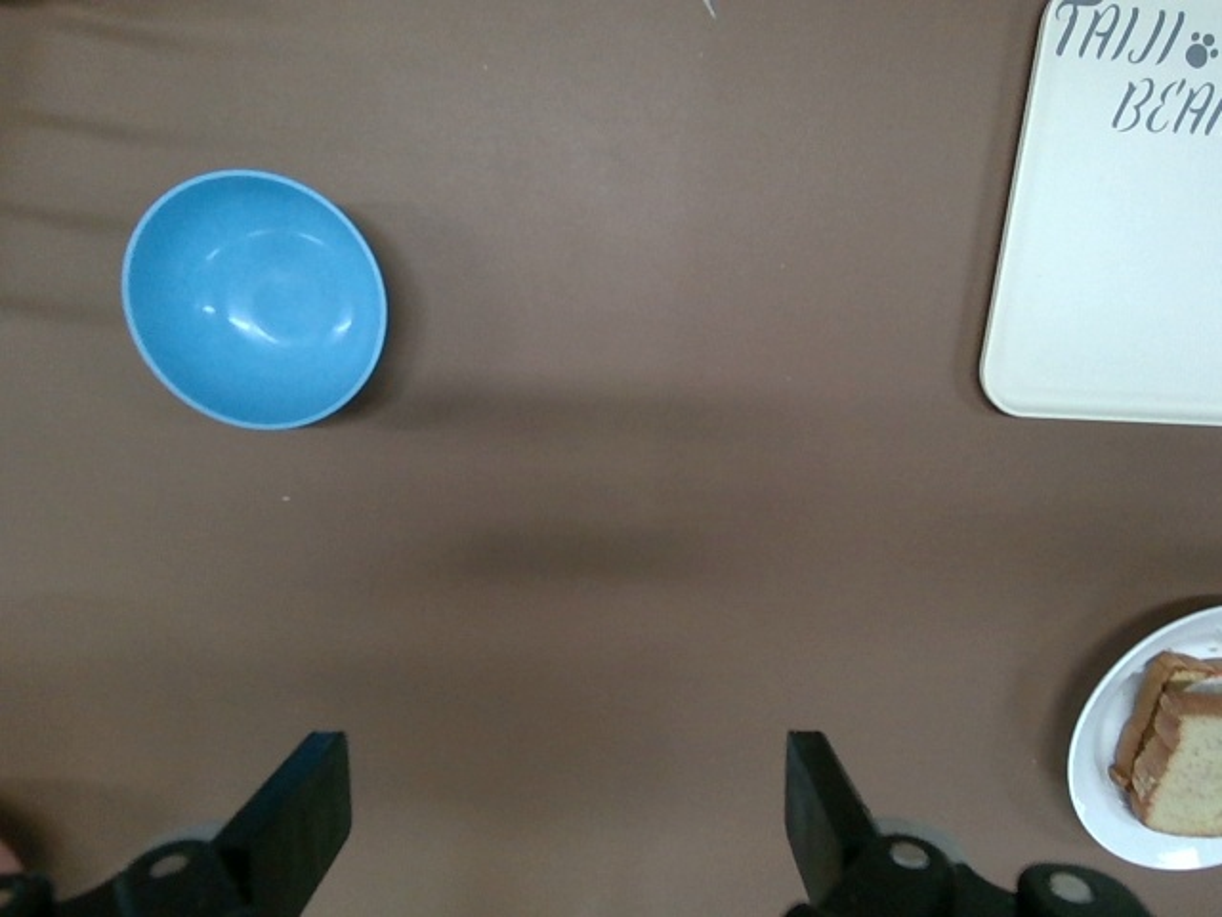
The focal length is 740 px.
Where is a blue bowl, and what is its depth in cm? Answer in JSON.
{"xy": [252, 281], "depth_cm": 42.1}
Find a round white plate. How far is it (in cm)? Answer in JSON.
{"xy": [1194, 635], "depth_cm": 52.2}
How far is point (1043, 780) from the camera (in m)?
0.569
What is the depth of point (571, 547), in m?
0.490
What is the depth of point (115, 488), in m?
0.457
